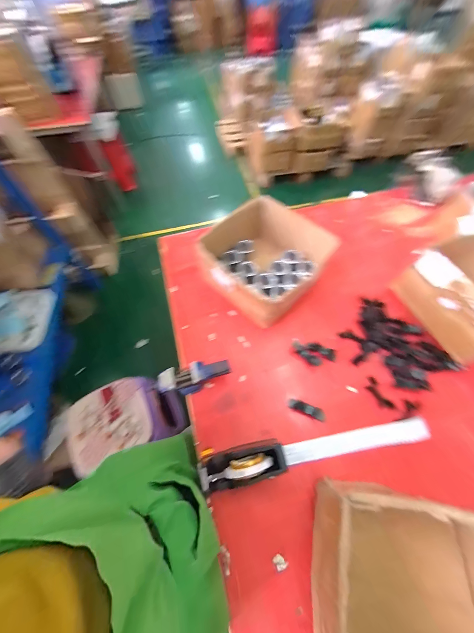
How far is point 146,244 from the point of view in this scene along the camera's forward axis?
2.024 meters

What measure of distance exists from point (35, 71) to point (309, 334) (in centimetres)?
203.3

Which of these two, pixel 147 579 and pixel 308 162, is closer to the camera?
pixel 147 579

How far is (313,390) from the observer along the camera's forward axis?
0.660 m

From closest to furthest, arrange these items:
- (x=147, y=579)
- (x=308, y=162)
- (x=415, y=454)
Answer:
(x=147, y=579) → (x=415, y=454) → (x=308, y=162)

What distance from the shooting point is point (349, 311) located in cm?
76.7

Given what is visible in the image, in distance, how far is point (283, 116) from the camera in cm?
203.0

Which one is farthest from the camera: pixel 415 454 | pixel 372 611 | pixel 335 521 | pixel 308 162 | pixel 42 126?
pixel 308 162

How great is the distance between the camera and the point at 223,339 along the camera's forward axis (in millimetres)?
730

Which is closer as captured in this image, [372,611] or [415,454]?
[372,611]

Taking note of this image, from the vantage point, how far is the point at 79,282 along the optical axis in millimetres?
1780

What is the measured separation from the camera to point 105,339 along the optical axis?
5.375ft

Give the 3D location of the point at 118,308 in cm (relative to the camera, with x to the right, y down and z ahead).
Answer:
(-92.8, -6.4, 177.0)

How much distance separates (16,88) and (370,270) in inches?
80.75

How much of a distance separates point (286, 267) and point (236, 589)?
84.5 cm

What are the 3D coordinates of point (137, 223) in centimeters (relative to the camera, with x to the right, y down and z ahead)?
(-98.1, -92.0, 224.3)

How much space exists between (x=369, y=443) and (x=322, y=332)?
318 mm

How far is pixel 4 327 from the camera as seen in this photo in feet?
3.362

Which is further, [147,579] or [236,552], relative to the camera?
[236,552]

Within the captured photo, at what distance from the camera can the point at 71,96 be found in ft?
5.485

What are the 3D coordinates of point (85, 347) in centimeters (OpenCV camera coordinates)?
(-103.7, 21.0, 155.6)

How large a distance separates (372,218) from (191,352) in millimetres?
948

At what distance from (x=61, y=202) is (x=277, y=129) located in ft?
5.781
